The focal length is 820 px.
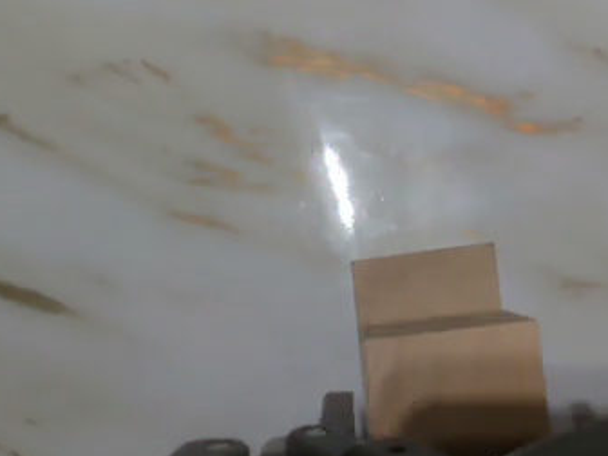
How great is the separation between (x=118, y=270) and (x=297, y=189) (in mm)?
78

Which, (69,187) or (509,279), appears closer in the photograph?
(509,279)

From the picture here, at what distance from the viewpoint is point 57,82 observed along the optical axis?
0.34 meters

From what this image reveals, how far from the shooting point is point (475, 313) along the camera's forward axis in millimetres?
265

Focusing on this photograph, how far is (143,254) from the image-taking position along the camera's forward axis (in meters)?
0.33

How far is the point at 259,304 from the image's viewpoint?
323 mm

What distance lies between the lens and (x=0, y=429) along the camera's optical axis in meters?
0.33

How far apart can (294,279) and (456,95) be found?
97 millimetres

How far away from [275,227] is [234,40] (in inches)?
3.05

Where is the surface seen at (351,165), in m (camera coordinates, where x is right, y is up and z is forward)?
(0.019, 0.025, 0.323)

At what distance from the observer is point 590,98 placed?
31.4 centimetres

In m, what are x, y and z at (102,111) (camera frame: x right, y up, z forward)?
(-0.081, 0.047, 0.335)

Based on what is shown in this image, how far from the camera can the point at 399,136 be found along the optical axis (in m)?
0.32

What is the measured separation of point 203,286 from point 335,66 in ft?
0.34

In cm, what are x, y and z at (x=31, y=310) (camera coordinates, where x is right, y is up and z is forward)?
(-10.8, -3.3, 33.3)

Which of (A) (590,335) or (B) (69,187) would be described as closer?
(A) (590,335)

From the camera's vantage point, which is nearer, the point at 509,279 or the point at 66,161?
the point at 509,279

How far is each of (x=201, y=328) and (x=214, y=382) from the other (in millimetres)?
22

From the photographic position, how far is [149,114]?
0.33 m

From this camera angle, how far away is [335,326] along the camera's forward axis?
32.0cm

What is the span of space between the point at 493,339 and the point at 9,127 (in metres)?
0.22
